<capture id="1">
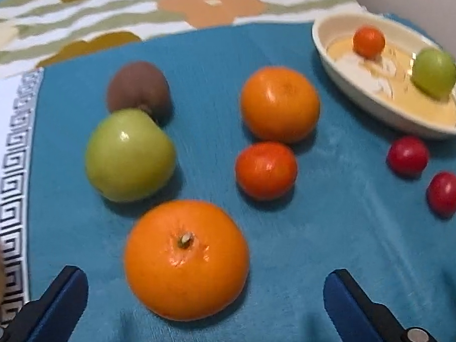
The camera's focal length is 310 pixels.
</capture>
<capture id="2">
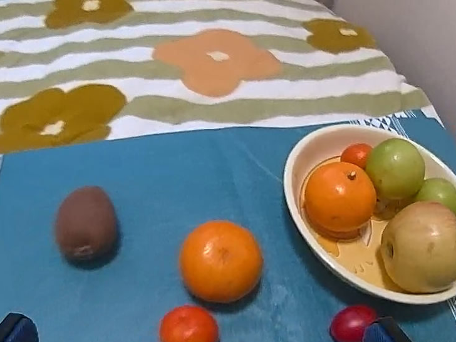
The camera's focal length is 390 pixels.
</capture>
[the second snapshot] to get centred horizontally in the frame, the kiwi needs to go right.
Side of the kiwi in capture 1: left.
